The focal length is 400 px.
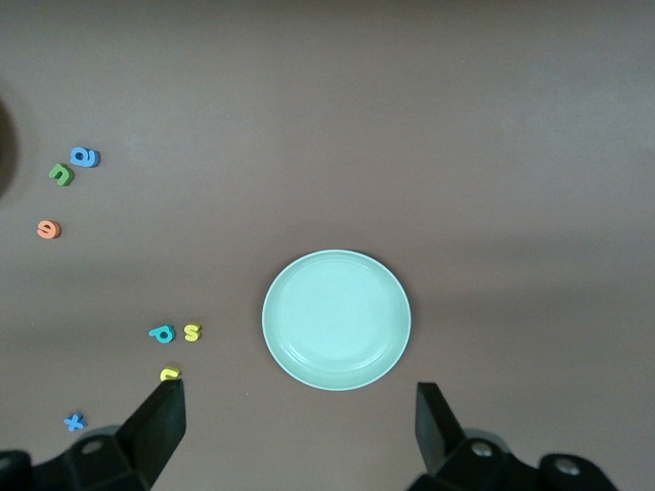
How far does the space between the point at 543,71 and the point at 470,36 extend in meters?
0.101

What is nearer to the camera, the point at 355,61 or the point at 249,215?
the point at 355,61

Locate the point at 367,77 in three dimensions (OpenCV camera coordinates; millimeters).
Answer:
(48, -214, 496)

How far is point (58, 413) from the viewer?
603 millimetres

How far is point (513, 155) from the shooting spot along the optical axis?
50.4 centimetres

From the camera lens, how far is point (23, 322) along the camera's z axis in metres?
0.578

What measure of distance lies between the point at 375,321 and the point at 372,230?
127 mm

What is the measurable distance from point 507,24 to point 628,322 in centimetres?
42.5

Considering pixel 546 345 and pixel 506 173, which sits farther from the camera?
pixel 546 345

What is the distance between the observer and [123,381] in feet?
1.930

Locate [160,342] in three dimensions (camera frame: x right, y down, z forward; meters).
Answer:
(-0.247, 0.138, 0.574)

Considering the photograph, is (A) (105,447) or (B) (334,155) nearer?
(A) (105,447)

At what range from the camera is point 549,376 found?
1.817 ft

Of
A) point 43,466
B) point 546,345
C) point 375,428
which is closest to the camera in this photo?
point 43,466

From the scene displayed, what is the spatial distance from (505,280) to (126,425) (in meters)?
0.511

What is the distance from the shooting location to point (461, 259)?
530mm

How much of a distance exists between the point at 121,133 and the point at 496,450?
0.566 meters

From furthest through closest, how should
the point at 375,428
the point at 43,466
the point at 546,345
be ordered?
the point at 375,428 → the point at 546,345 → the point at 43,466

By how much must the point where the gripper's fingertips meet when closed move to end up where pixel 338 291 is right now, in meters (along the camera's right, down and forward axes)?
(0.022, 0.000, 0.379)

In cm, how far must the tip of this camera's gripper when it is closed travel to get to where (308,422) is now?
46.8

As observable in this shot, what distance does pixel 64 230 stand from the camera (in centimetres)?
55.0

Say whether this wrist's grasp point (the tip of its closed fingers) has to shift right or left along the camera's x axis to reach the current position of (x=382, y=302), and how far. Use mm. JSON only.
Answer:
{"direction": "right", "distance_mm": 82}

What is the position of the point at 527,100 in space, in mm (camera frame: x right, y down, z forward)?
(247, -183, 492)

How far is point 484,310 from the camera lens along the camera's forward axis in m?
0.541

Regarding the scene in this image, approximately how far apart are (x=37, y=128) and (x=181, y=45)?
0.228 m

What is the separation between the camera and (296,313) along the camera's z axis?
551 millimetres

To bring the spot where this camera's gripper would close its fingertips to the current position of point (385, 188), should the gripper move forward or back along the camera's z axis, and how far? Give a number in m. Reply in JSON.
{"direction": "forward", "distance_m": 0.355}
